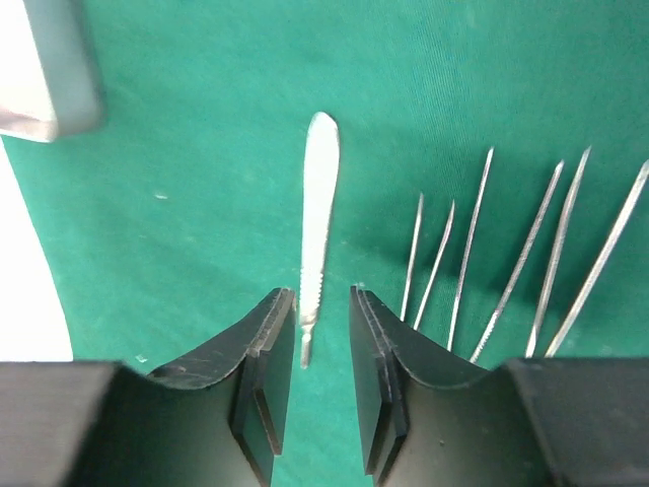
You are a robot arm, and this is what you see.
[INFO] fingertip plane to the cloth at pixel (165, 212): 7.2 centimetres
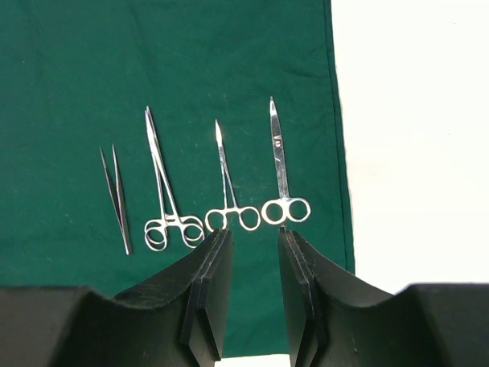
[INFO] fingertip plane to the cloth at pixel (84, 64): 24.0 centimetres
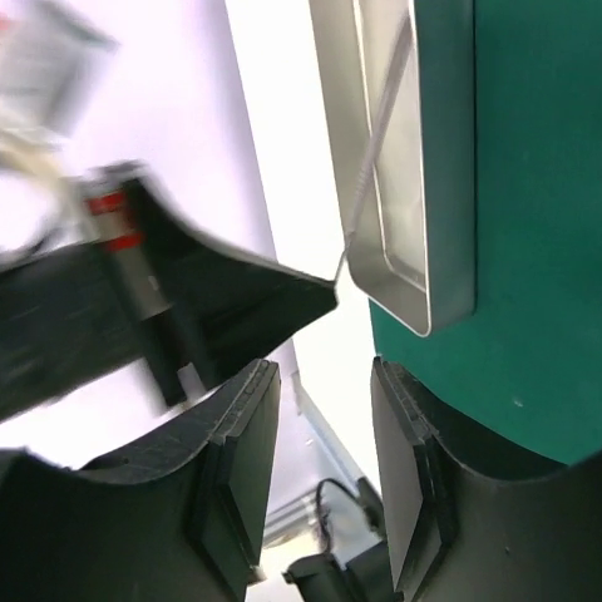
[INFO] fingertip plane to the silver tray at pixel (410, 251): 13.3 centimetres
